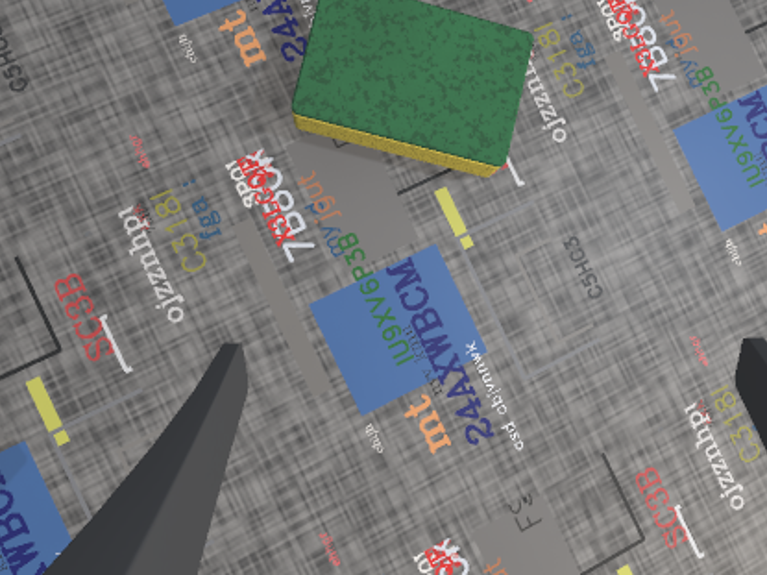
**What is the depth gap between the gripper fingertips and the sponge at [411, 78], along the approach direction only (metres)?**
0.234 m

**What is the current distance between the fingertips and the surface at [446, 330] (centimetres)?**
24.7 cm

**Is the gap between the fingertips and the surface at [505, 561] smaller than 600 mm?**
Yes

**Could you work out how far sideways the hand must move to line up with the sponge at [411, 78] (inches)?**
0.7 in left

